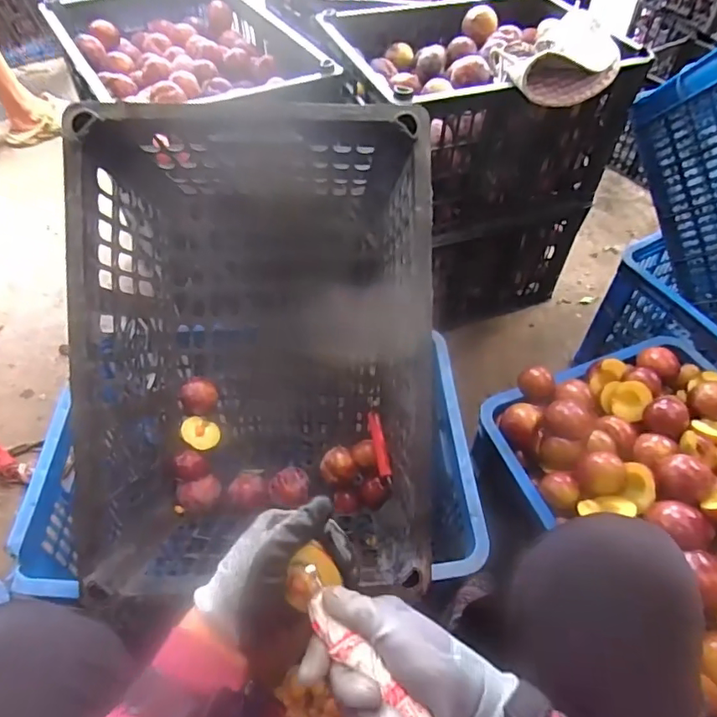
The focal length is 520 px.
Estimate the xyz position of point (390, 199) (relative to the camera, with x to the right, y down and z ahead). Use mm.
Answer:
(45, -222, 730)

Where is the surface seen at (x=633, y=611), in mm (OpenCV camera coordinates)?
(243, 224, 462)

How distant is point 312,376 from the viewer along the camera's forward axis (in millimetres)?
778

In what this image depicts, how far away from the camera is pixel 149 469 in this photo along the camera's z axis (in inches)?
26.92

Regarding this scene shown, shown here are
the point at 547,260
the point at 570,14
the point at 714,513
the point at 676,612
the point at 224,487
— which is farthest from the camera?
the point at 547,260

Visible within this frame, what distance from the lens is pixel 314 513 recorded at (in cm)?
37.8

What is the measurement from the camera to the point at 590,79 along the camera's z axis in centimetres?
76.0

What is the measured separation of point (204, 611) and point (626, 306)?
89.6 centimetres

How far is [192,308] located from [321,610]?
0.530m

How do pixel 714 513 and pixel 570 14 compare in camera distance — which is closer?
pixel 714 513

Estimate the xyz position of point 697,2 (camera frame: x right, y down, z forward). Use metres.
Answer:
(1.028, -1.082, 1.584)

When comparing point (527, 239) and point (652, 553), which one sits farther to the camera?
point (527, 239)

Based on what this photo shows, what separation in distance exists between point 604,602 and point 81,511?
19.86 inches

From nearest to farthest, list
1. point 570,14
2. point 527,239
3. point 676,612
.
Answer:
1. point 676,612
2. point 570,14
3. point 527,239

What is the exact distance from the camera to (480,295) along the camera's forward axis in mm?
1115

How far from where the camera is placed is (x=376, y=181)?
0.723m

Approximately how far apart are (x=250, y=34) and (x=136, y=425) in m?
0.793

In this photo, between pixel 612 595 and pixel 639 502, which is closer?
pixel 612 595

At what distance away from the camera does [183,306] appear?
30.46 inches

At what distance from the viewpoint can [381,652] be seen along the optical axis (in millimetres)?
347

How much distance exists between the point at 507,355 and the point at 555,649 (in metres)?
0.797

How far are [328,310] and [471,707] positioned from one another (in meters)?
0.547

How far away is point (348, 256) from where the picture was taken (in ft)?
2.505
